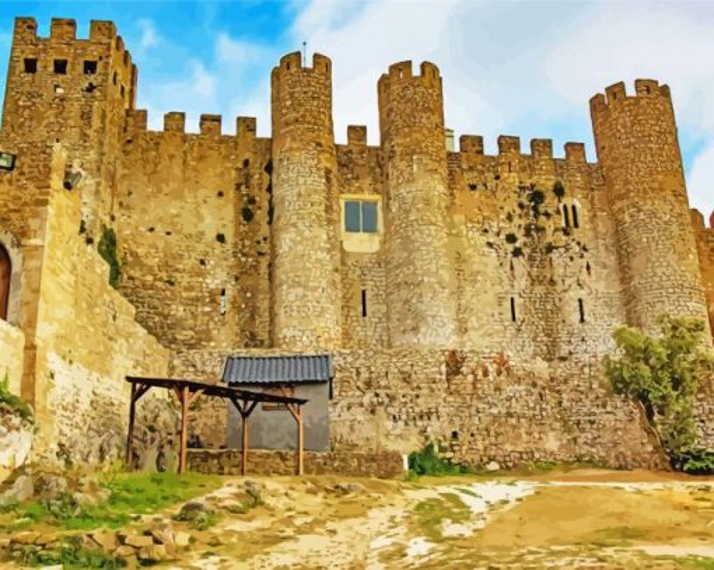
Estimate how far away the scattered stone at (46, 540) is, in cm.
1249.2
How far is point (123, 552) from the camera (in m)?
12.422
